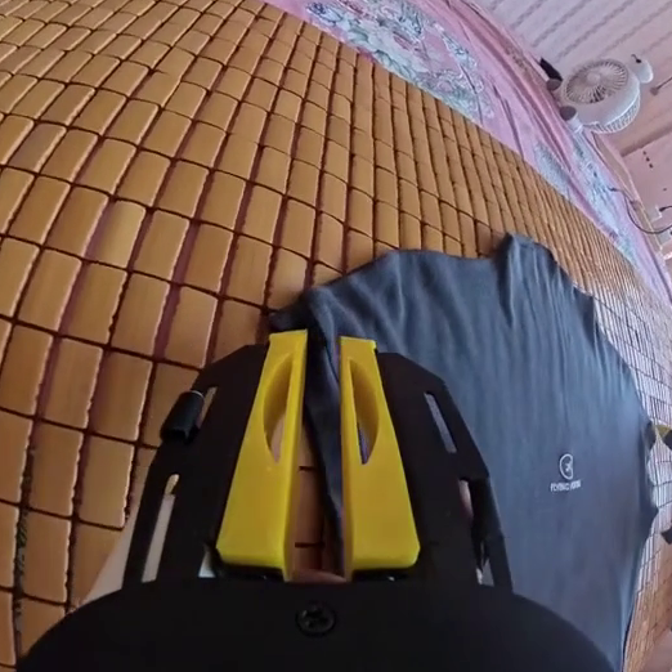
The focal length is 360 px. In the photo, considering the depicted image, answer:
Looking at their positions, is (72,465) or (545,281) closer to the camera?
(72,465)

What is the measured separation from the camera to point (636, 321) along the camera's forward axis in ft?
1.880

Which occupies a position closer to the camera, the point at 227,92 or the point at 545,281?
the point at 227,92

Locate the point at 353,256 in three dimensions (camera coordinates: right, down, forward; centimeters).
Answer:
(1.2, -5.4, 24.2)

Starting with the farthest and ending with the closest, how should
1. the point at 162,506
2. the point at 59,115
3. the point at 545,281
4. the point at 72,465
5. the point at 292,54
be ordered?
the point at 545,281, the point at 292,54, the point at 59,115, the point at 72,465, the point at 162,506

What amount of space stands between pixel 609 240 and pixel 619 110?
42.7 centimetres

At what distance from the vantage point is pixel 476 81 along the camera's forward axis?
1.717ft

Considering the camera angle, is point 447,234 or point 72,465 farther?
point 447,234

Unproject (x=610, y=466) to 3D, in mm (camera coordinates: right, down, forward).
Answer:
(338, 160, 354)

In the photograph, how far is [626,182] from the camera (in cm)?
105.4

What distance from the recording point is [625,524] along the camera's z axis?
1.107ft

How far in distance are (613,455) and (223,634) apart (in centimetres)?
49.9

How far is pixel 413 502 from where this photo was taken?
7.0 centimetres

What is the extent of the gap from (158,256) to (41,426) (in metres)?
0.101

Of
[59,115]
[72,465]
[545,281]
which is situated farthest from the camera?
[545,281]

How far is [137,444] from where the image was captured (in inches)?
5.73

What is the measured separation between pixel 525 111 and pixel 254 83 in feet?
2.082

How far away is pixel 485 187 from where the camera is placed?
0.380 meters

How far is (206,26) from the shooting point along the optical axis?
0.244m

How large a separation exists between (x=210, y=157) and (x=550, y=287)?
1.227ft

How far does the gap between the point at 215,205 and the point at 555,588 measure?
41.7 centimetres

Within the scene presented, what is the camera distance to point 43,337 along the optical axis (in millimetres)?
135

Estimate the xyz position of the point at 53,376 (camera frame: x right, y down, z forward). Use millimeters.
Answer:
(-128, 18, 134)
